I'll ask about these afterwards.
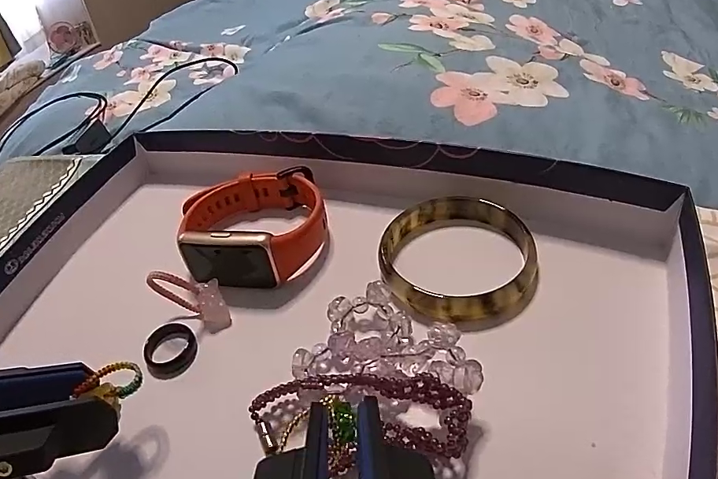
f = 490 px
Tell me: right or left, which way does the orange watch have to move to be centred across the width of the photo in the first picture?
right

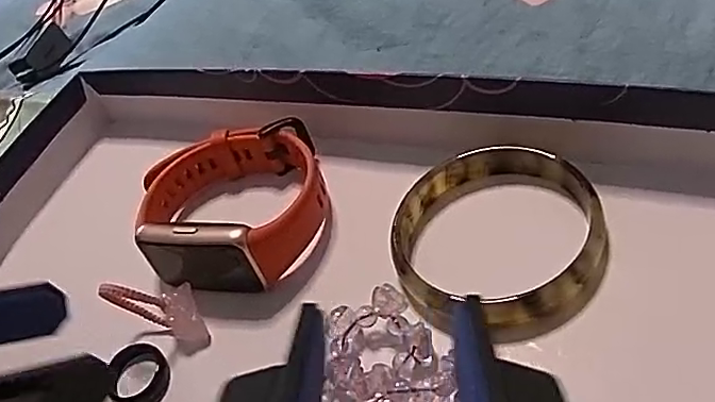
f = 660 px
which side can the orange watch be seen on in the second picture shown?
left

